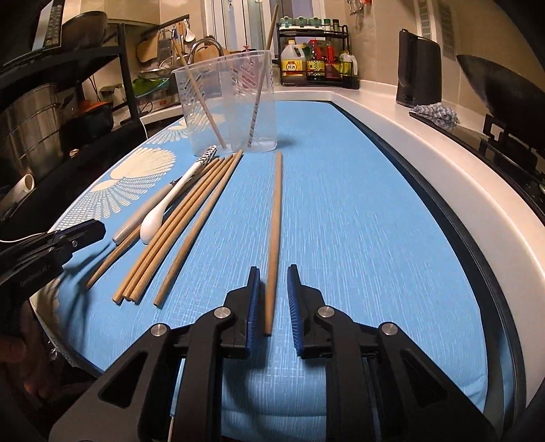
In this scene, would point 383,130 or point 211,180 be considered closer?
point 211,180

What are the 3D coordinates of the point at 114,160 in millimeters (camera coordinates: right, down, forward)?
(-725, -286, 731)

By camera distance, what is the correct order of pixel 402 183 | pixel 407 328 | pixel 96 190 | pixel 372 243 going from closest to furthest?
pixel 407 328, pixel 372 243, pixel 402 183, pixel 96 190

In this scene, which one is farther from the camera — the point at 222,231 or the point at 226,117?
the point at 226,117

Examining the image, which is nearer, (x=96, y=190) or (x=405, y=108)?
(x=96, y=190)

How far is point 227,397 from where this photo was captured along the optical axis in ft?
0.242

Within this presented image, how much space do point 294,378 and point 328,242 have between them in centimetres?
9.7

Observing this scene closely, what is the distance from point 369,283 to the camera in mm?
119

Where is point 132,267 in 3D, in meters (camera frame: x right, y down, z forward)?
(-0.112, 0.036, 0.138)

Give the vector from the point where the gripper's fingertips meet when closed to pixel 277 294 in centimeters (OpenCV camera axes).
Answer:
(0.2, 0.6, -0.8)

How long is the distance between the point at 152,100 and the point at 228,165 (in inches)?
46.88

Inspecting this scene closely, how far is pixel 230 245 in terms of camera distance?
0.506 ft

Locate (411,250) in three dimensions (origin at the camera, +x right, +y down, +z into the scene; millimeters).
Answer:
(107, 21, 134)

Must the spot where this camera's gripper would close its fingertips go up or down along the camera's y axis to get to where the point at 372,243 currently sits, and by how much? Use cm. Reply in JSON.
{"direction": "up", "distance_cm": 2.1}

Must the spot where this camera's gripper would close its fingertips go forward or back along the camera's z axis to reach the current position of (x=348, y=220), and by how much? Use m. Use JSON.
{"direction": "forward", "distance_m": 0.038}

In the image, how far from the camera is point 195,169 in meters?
0.239

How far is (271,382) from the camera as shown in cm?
8.0

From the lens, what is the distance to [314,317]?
0.077 m

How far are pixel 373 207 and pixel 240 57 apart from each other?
0.827 ft

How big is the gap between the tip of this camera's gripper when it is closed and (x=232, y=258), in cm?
3.4

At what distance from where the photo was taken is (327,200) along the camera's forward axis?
7.47 inches

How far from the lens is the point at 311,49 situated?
0.816 metres

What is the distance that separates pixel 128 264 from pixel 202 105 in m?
0.247

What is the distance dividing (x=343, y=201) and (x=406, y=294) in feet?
0.343

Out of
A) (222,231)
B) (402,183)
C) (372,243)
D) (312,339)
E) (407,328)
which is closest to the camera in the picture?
(312,339)

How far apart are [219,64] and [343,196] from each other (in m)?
0.241

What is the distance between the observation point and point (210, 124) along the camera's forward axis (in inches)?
11.33
